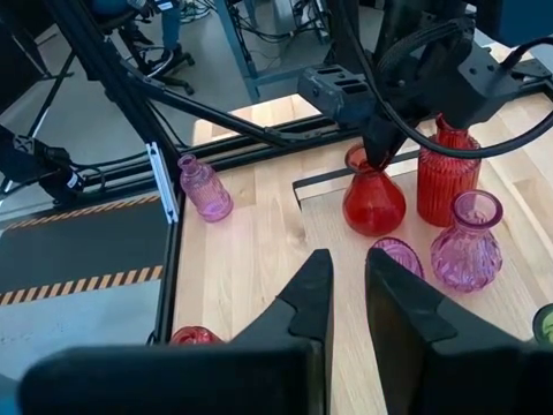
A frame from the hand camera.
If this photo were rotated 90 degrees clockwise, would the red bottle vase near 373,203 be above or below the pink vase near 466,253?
above

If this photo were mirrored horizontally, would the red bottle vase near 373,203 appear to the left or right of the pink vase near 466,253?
right

